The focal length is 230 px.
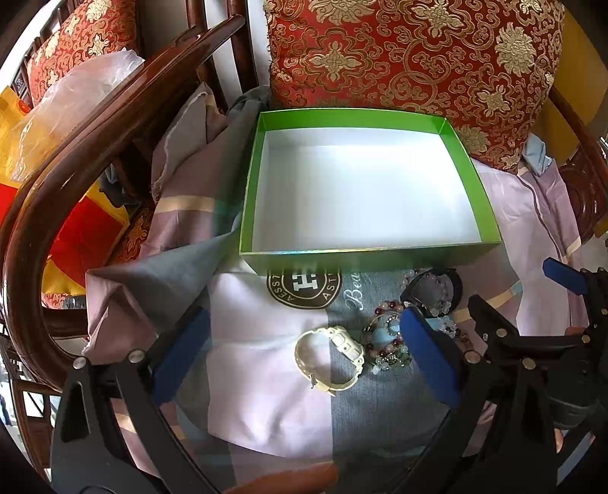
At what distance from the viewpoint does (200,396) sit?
0.20 m

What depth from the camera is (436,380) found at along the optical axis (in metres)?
0.07

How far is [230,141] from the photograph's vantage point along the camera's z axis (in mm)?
247

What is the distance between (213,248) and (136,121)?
14.9 cm

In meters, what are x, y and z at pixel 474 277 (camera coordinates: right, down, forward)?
(0.218, 0.045, 0.238)

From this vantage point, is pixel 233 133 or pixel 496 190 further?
pixel 496 190

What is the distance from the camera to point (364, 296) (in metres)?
0.24

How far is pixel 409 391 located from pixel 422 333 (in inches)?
6.58

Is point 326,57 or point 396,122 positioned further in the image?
point 396,122

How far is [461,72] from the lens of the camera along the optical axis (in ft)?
0.58

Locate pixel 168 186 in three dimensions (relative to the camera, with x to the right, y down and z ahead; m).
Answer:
(-0.141, -0.058, 0.208)

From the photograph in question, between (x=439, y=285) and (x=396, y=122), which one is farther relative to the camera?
(x=396, y=122)

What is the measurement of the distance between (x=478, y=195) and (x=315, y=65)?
0.26 meters

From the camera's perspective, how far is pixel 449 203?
0.924 ft

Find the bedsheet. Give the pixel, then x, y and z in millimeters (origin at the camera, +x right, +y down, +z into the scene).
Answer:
(262, 399), at (-42, 161, 198)

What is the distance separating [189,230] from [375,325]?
0.719ft

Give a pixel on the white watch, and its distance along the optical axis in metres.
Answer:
[328,359], 0.217 metres

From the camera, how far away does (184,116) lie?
0.18 m

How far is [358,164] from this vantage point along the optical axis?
31.8cm
